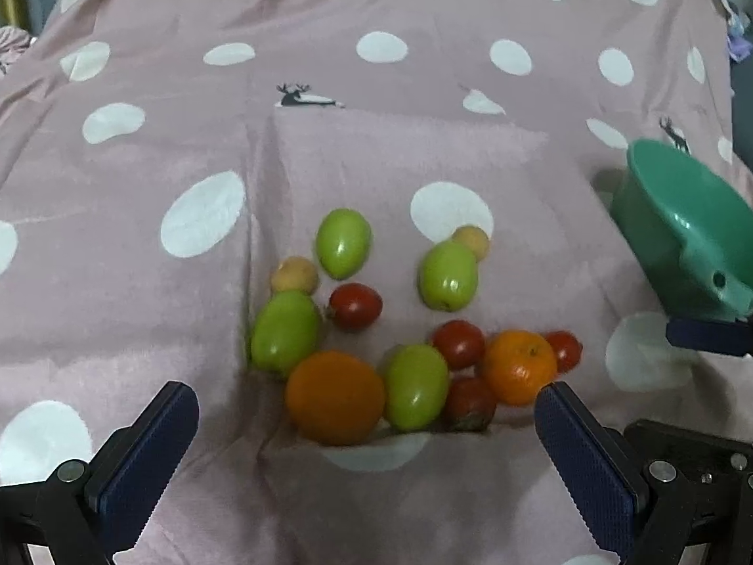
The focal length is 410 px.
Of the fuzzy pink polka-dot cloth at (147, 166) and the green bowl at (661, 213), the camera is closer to the green bowl.
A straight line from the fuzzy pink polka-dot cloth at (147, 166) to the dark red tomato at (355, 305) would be 21.4 cm long.
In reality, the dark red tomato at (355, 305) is 2.9 cm wide.
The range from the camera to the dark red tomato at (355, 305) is 22.3 cm.
